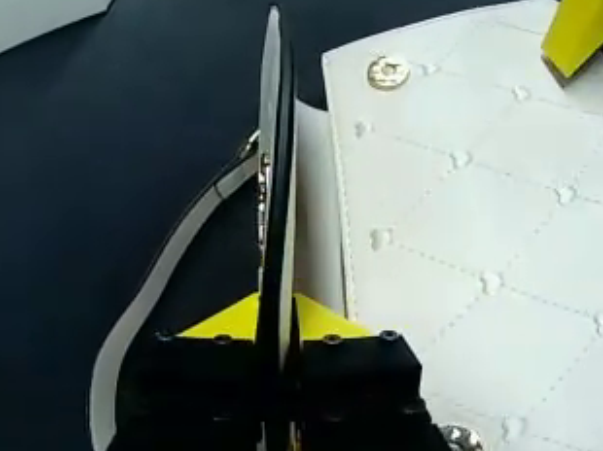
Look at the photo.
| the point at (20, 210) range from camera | 255 mm |
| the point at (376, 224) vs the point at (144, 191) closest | The point at (376, 224) |
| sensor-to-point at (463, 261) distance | 128 mm |
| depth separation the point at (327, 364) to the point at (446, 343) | 33 mm |
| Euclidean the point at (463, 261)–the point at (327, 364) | 66 mm |
